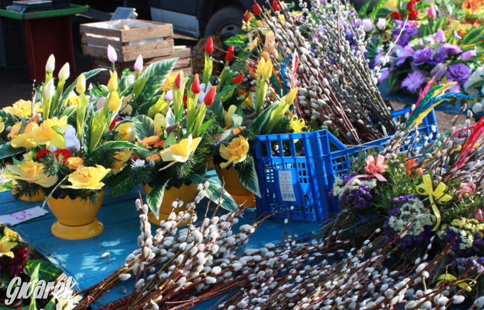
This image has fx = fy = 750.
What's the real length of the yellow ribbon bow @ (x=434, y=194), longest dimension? 0.11m.
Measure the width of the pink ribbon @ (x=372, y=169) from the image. 0.07m.
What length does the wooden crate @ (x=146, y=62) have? 0.61m.
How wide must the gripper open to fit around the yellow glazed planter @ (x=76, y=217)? 0.12m.
